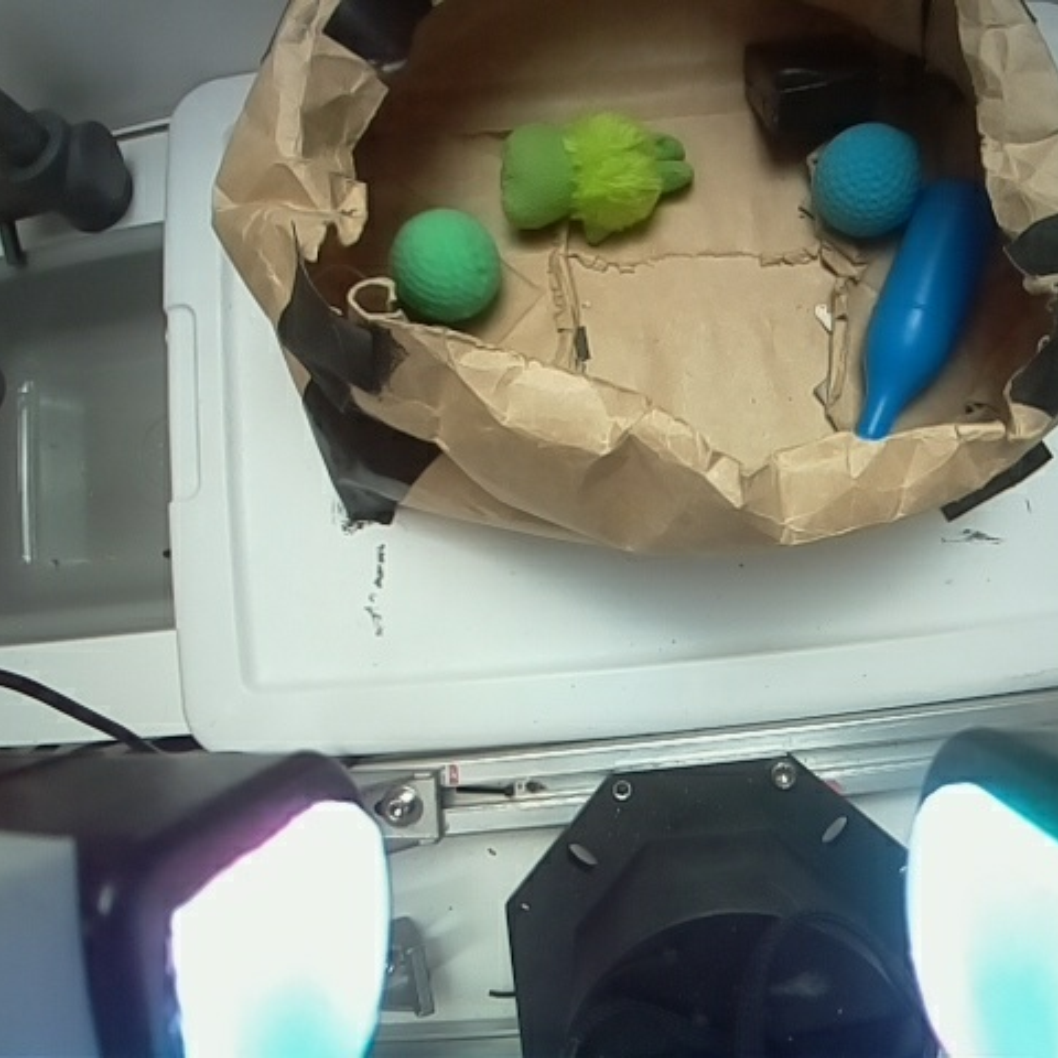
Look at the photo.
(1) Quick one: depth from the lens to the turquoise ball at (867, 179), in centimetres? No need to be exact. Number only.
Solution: 27
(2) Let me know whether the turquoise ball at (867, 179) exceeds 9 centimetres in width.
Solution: no
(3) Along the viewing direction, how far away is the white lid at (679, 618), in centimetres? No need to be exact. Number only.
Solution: 28
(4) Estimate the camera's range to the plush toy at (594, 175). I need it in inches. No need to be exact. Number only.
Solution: 11
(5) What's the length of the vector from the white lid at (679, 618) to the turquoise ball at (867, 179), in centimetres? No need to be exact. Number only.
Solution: 18
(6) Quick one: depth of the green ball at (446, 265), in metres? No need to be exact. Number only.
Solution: 0.27
